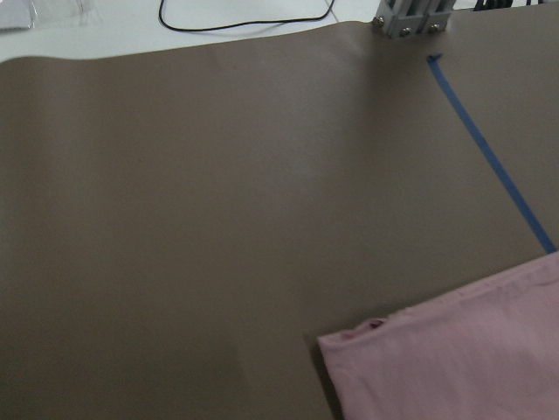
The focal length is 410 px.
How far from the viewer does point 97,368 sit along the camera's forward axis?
23.2 centimetres

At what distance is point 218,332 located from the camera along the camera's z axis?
24.8 cm

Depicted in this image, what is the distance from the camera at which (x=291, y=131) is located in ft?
1.08

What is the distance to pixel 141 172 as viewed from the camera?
0.975ft

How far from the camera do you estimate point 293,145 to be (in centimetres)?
32.4

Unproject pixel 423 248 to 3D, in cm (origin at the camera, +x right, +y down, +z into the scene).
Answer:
(10.3, 2.6, 29.2)

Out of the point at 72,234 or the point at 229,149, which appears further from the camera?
the point at 229,149

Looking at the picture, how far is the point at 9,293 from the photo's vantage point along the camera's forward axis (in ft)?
0.81

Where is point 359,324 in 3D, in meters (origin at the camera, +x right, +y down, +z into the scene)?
(0.051, 0.072, 0.261)

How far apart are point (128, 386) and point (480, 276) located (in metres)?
0.24

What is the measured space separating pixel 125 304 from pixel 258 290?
8.3cm

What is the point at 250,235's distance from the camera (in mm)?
282

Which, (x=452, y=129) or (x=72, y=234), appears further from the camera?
(x=452, y=129)

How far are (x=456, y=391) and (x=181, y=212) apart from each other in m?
0.21

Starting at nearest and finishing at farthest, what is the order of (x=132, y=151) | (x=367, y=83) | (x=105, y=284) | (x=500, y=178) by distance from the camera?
(x=105, y=284), (x=132, y=151), (x=500, y=178), (x=367, y=83)

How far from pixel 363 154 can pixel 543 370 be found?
0.630 feet

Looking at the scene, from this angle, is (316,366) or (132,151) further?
(132,151)

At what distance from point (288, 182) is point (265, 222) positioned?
0.128ft

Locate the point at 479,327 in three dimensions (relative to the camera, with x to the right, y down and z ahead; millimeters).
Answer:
(131, 76, 268)

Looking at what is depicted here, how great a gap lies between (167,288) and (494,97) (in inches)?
13.10

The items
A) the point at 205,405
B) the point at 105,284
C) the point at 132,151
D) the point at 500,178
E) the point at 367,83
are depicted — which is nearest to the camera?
the point at 205,405

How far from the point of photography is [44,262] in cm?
25.8

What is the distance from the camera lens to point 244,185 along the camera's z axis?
0.30 meters
